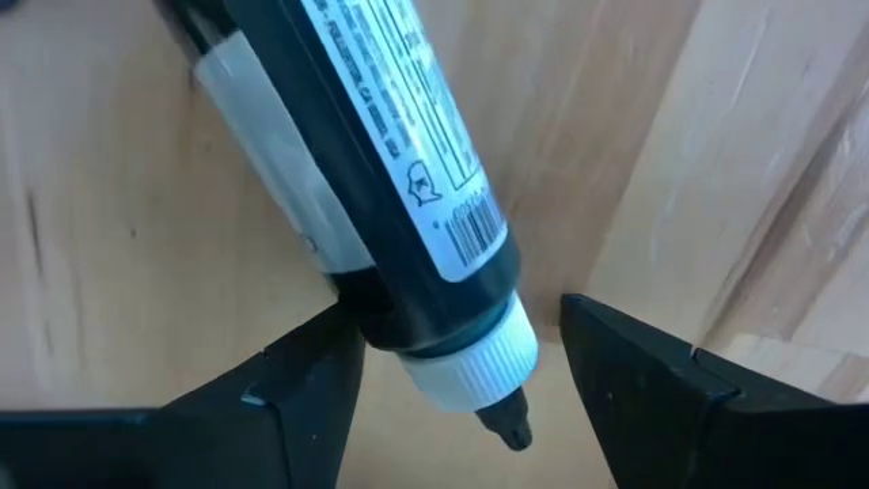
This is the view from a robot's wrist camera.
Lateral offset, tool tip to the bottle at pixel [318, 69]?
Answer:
2.6 centimeters left
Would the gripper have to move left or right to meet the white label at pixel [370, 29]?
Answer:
left
